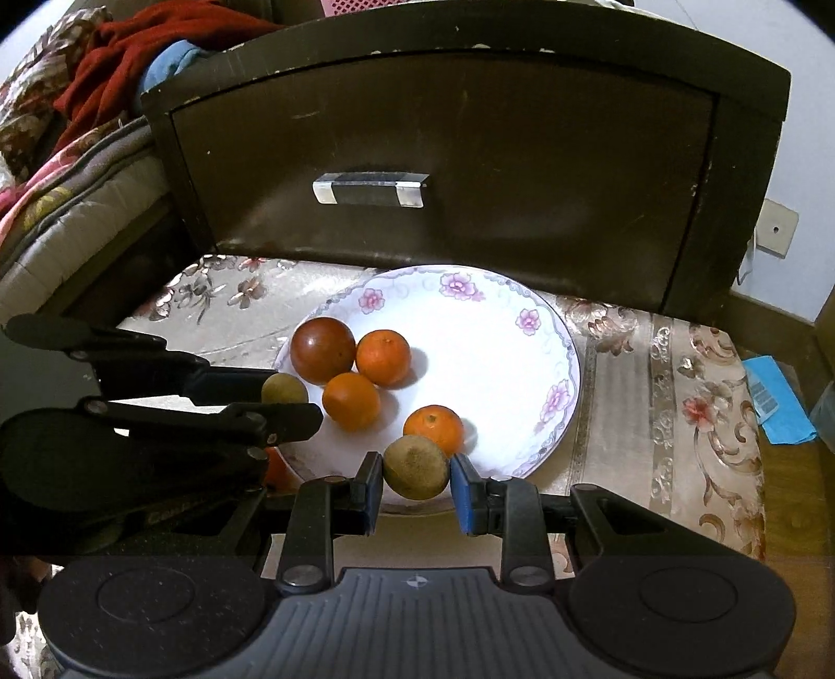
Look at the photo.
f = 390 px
Jaw opening for the orange @ (384,354)? Roughly is fine.
3 cm
How far away does the orange @ (384,354) sit from the point where this was shot? Roughly is fine.
22 cm
Identify the one closer to the camera: the tan round fruit @ (416,468) or the white floral plate.
the tan round fruit
